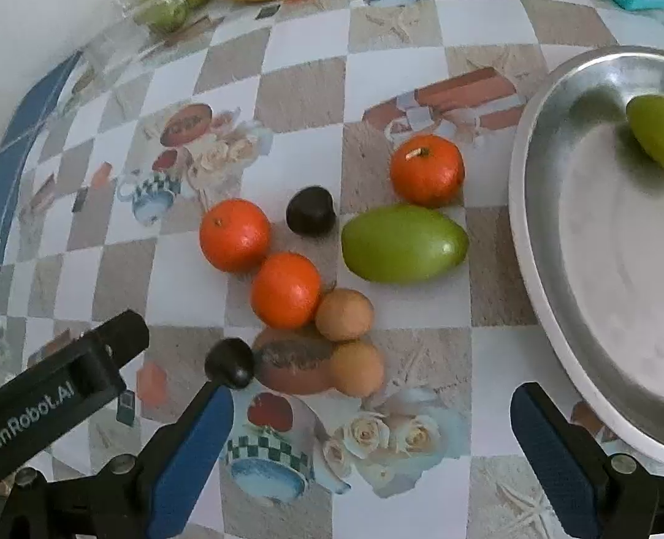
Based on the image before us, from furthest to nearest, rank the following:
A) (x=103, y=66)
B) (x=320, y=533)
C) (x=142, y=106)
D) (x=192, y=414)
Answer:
1. (x=103, y=66)
2. (x=142, y=106)
3. (x=320, y=533)
4. (x=192, y=414)

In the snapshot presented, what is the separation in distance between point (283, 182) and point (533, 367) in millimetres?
173

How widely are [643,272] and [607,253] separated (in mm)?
24

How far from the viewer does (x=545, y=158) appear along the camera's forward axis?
0.529ft

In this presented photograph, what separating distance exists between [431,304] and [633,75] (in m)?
0.191

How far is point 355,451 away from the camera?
0.553 ft

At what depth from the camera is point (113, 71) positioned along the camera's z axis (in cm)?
36.1

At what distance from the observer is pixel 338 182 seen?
8.35 inches

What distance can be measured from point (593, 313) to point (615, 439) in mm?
65

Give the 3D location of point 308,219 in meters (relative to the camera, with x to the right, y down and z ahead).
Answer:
(-0.013, -0.026, 0.194)

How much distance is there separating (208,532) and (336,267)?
0.179 m

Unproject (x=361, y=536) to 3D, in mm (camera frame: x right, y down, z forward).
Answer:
(12, 135, 155)

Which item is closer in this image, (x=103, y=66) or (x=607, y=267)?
(x=607, y=267)

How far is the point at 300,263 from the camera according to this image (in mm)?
177

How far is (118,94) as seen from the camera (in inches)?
12.97

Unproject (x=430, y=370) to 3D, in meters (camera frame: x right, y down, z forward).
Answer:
(0.046, 0.048, 0.169)

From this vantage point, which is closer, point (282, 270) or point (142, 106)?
point (282, 270)

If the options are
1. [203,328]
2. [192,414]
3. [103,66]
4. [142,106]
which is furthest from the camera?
[103,66]

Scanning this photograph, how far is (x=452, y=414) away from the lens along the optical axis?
16.0cm

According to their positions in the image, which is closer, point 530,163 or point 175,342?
point 530,163

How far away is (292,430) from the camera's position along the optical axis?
18.1 cm

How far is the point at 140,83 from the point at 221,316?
0.916ft

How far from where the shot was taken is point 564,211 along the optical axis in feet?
0.538
